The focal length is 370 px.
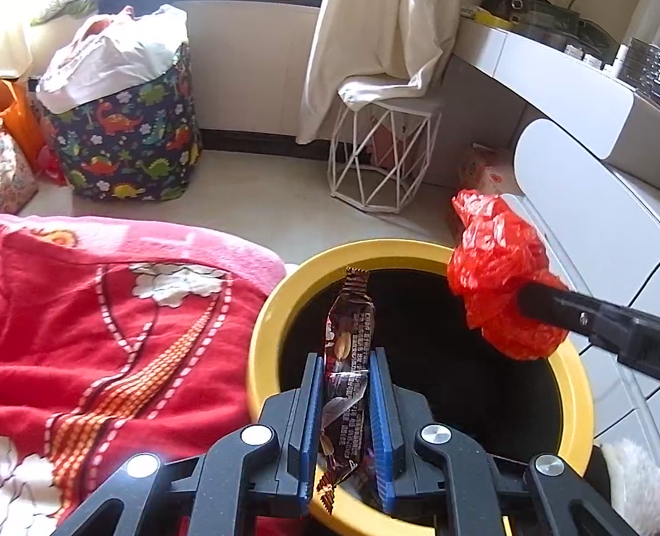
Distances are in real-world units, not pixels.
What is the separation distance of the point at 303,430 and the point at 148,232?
1.009 feet

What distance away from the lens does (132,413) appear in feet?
0.65

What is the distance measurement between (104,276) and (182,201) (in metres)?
1.02

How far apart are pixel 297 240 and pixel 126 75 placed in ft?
2.38

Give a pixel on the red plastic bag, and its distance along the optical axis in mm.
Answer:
[501,286], 163 mm

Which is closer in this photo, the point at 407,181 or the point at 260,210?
the point at 260,210

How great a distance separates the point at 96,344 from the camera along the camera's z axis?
0.23m

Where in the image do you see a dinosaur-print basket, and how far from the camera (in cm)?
(126, 142), 94.4 cm

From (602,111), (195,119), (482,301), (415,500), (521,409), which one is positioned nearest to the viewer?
(415,500)

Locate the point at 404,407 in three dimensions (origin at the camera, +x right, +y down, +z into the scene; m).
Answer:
(0.019, 0.037, 0.090)

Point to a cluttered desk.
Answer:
(642, 95)

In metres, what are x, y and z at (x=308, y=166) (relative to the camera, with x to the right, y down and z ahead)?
(-0.088, -0.409, 1.460)

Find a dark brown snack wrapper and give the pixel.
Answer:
[349,340]

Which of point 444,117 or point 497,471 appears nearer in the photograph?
point 497,471

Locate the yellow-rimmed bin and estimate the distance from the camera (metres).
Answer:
[265, 328], 0.245 metres

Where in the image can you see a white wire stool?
[381, 154]

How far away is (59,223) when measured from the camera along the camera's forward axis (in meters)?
0.32

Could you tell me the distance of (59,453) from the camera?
0.16 meters

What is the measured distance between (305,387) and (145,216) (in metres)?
1.19

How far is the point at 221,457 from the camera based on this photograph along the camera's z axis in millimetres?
70

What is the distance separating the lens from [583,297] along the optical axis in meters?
0.15

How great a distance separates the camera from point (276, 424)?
3.43 inches

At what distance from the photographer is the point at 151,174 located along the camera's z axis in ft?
3.49
